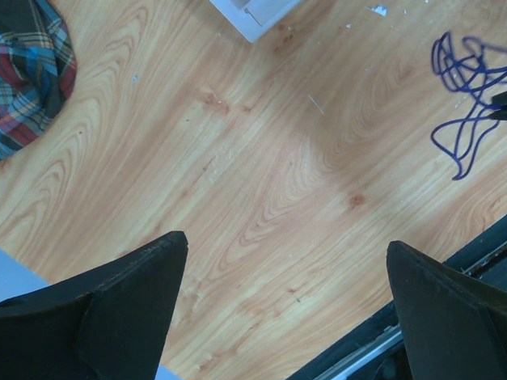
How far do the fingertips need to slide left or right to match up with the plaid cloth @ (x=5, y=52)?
25.4 cm left
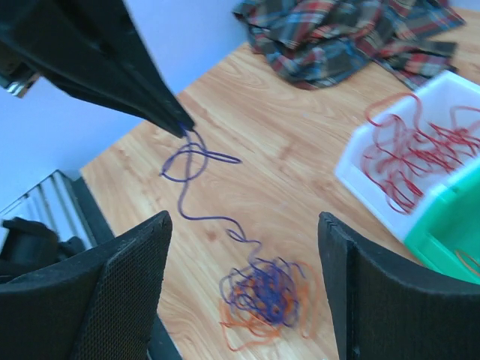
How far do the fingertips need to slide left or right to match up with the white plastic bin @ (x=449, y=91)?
23.7 cm right
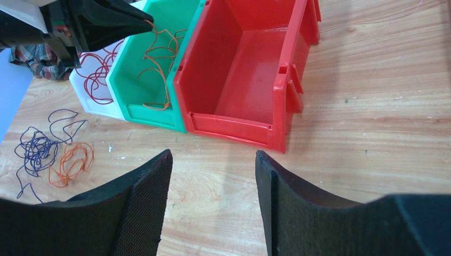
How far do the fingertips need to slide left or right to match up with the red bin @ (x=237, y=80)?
2.4 cm right
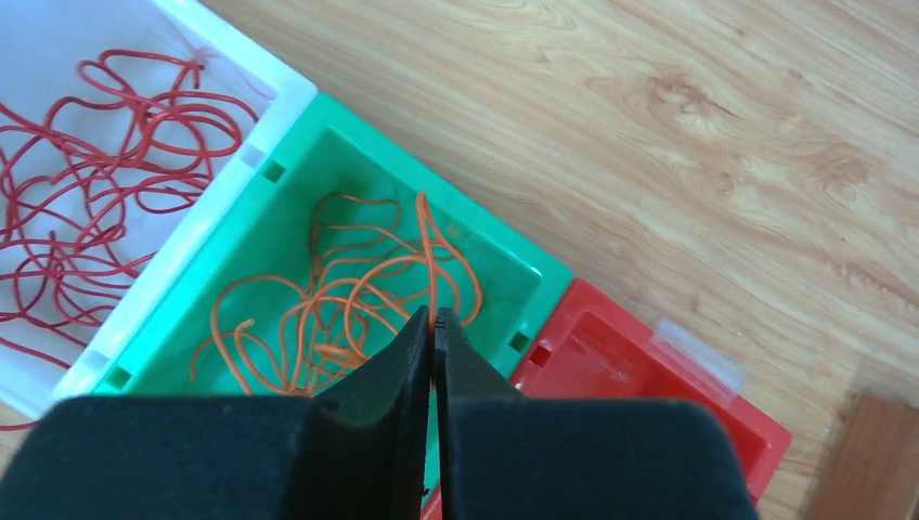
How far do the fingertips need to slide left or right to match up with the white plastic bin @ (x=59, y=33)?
18.5 cm left
